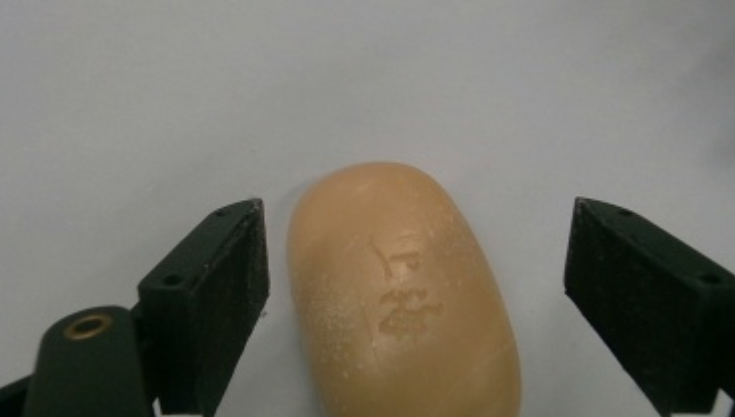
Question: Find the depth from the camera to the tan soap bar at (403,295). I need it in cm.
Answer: 11.8

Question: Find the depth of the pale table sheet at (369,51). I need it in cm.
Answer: 19.3

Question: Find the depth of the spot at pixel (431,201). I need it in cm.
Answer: 13.5

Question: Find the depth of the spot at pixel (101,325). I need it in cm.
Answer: 6.6

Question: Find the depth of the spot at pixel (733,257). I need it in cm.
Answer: 15.3

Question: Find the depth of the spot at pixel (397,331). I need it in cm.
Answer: 11.4

